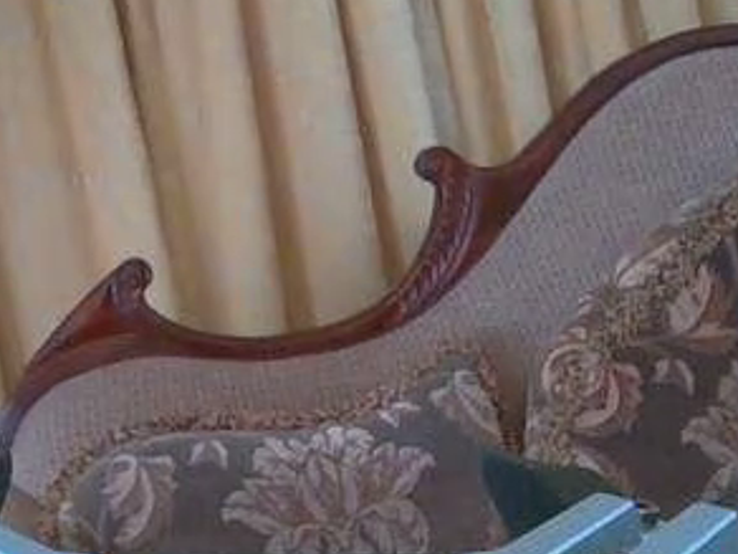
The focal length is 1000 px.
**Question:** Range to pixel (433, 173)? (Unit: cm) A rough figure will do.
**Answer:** 175 cm

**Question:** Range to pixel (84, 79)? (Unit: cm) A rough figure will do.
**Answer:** 207 cm

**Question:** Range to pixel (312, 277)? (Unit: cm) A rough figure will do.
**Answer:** 228 cm

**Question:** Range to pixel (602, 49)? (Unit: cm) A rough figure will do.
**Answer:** 240 cm

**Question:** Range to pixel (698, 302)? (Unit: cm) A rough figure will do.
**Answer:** 159 cm

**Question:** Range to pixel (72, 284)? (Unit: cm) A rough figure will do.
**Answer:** 215 cm

